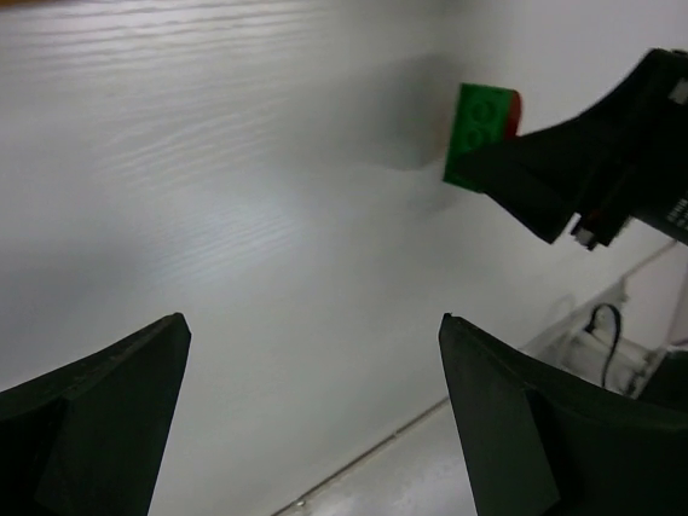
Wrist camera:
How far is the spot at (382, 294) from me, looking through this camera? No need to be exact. 35 centimetres
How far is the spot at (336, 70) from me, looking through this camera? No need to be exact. 26 centimetres
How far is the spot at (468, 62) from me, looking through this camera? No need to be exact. 32 centimetres
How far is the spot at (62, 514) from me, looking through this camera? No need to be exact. 8 centimetres
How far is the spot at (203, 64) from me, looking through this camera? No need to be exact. 22 centimetres
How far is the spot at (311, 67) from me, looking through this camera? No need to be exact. 25 centimetres
